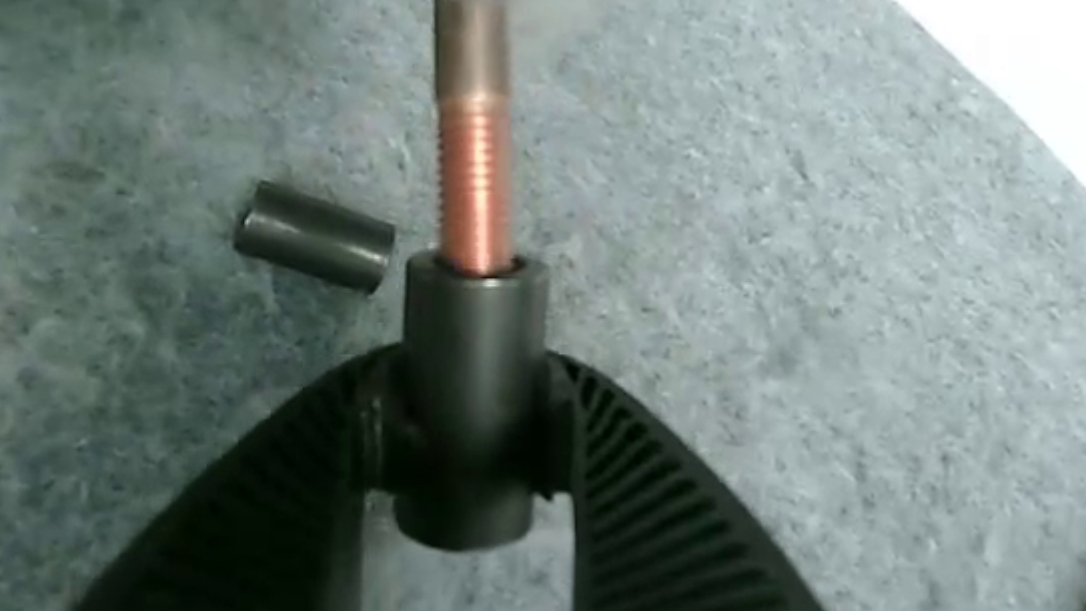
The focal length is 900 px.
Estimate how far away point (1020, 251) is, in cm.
36.2
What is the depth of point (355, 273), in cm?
20.6
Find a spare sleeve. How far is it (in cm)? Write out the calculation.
Location: (317, 235)
Opposite edges: (243, 212), (389, 261)
Size in pixels = sqrt((389 - 243)**2 + (261 - 212)**2) = 154 px
Actual size ~ 3.4 cm
Depth = focal length * actual size / size in pixels = 900 * 3.4 / 154 = 19.9 cm
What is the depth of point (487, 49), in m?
0.127
